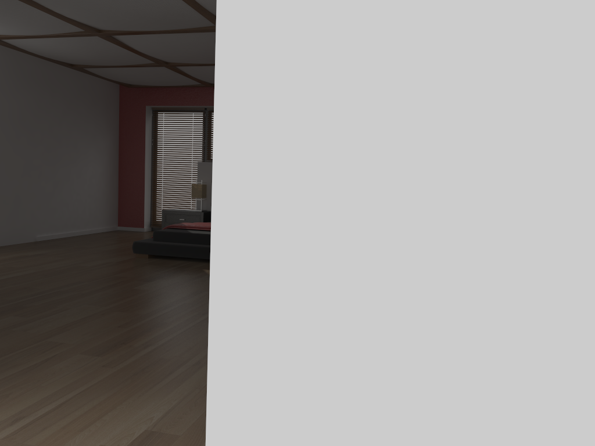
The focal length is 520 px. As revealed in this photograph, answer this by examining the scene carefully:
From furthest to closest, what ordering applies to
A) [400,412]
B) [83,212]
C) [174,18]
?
[83,212]
[174,18]
[400,412]

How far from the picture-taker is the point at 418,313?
1.37 metres

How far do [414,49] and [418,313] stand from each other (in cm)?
69

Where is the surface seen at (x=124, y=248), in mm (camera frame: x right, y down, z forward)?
(-2214, 331, 6600)

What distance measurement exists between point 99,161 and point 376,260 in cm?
771

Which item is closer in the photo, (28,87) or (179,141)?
(28,87)

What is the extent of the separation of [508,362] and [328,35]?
0.97 m

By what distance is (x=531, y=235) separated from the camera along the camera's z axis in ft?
4.22

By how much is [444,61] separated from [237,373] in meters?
1.03

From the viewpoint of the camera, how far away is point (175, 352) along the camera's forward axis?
2.76 meters

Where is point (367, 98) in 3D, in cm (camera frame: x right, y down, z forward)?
(18, -33, 136)

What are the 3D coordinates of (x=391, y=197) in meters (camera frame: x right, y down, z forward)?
(0.25, -0.07, 1.36)

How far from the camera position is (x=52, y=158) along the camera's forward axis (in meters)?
7.20

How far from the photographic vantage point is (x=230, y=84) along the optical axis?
1451 mm

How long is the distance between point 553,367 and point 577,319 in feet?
0.45

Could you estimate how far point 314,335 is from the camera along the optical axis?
56.7 inches

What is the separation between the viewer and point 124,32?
5145mm

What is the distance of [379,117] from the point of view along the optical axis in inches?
53.4

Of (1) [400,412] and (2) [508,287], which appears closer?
(2) [508,287]

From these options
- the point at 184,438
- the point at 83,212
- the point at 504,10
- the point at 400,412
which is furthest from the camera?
the point at 83,212

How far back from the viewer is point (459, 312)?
1340 mm

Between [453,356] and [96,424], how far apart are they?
1364 millimetres

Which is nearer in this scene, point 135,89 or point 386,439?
point 386,439
